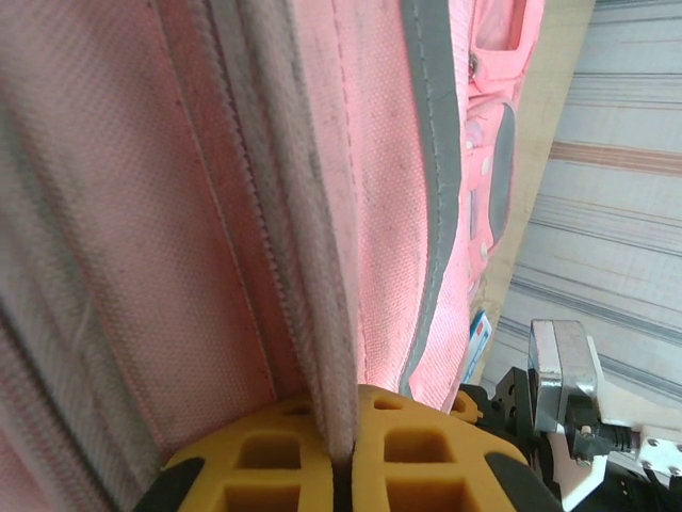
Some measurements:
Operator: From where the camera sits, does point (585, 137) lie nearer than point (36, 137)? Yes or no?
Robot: no
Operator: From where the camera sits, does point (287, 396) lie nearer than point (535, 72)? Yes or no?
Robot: yes
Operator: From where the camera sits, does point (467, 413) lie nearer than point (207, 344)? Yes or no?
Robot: no
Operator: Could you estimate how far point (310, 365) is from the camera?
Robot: roughly 6.4 centimetres
